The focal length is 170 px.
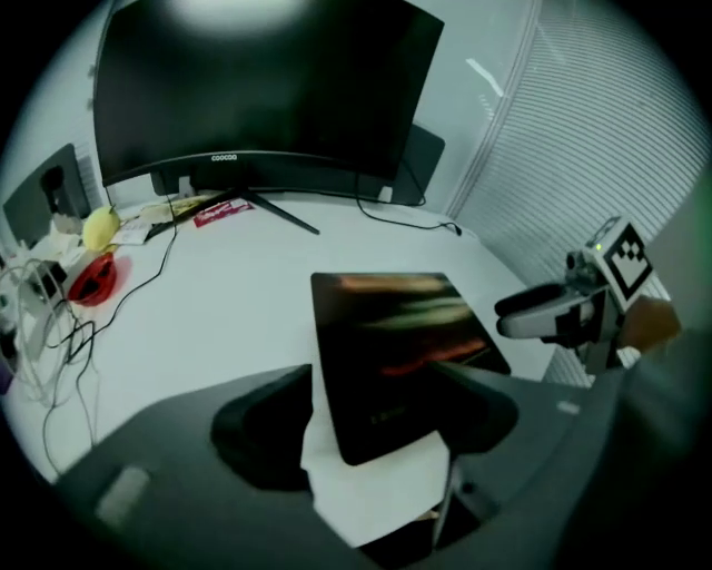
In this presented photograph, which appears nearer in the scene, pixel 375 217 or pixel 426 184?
pixel 375 217

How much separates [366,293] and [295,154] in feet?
0.87

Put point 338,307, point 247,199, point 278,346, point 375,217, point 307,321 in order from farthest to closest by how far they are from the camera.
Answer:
point 375,217 > point 247,199 > point 338,307 > point 307,321 > point 278,346

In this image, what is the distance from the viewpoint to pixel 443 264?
1.111 feet

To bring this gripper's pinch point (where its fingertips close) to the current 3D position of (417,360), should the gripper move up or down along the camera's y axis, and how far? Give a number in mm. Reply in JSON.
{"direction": "down", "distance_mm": 30}

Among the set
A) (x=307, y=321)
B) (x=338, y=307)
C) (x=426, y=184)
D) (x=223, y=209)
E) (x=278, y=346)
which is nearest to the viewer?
(x=278, y=346)

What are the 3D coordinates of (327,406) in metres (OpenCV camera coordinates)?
(-0.026, 0.099, 0.117)

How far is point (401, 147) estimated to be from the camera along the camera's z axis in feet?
0.90

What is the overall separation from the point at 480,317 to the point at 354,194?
41.9 centimetres

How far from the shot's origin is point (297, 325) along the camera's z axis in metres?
0.16

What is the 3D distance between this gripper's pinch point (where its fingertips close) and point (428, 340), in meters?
0.11

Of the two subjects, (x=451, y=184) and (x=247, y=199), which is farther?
(x=451, y=184)

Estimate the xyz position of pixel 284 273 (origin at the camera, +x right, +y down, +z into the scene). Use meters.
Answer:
(-0.096, -0.014, 0.202)

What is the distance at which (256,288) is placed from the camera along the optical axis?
17.4 cm

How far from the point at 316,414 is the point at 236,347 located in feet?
0.29

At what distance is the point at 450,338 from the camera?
20.0 centimetres

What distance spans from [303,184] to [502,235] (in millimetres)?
700

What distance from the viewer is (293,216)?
0.29 metres

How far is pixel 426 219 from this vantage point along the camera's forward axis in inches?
21.17

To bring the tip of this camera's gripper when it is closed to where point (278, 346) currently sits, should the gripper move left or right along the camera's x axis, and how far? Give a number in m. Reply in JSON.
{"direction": "left", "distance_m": 0.082}

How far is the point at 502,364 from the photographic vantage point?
18.8cm

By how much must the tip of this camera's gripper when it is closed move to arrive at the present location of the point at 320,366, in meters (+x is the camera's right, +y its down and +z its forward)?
(-0.043, 0.021, 0.029)

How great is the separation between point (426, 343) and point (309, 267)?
7.03 inches

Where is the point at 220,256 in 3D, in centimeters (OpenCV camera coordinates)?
(-18.8, -3.7, 18.7)

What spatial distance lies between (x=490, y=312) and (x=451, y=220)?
1.698ft

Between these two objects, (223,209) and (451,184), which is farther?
(451,184)

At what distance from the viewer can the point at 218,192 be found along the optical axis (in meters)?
0.28
